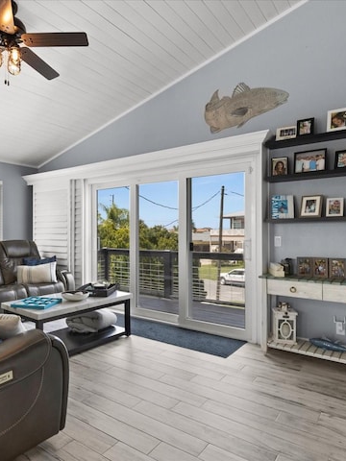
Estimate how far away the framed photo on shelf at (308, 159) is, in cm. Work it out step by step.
Endpoints: (294, 162), (326, 159)
True span ~ 31.7 cm
Apparent span = sqrt((326 - 294)**2 + (162 - 159)**2) = 32 px
Focal length ~ 340 px
Distance from the camera = focal length * true span / apparent span = 340 * 31.7 / 32 = 336.8 cm
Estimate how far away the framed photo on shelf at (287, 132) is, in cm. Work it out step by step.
Endpoints: (275, 134), (296, 131)
True span ~ 21.6 cm
Apparent span = sqrt((296 - 275)**2 + (134 - 131)**2) = 21 px
Distance from the camera = focal length * true span / apparent span = 340 * 21.6 / 21 = 349.7 cm
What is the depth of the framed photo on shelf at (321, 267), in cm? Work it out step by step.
Endpoints: (320, 257), (320, 278)
True span ~ 20.0 cm
Apparent span = 278 - 257 = 21 px
Distance from the camera = focal length * true span / apparent span = 340 * 20.0 / 21 = 323.8 cm
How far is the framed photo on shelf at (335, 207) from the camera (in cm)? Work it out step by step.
Endpoints: (334, 197), (334, 217)
True span ~ 18.6 cm
Apparent span = 217 - 197 = 20 px
Distance from the camera = focal length * true span / apparent span = 340 * 18.6 / 20 = 316.2 cm
